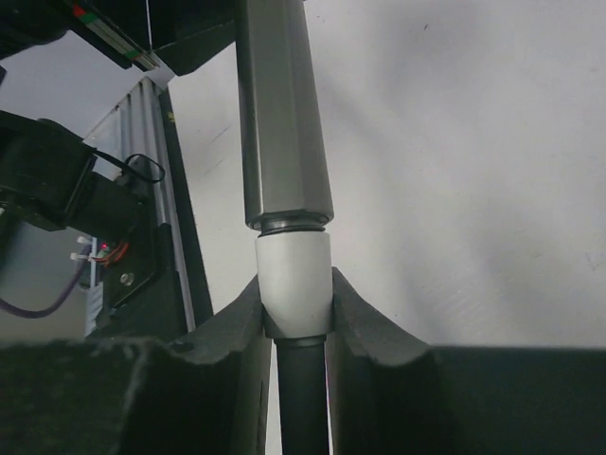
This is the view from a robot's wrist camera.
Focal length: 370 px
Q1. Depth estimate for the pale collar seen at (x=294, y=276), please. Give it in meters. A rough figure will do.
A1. 0.10

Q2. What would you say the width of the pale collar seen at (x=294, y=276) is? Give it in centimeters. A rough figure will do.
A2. 2

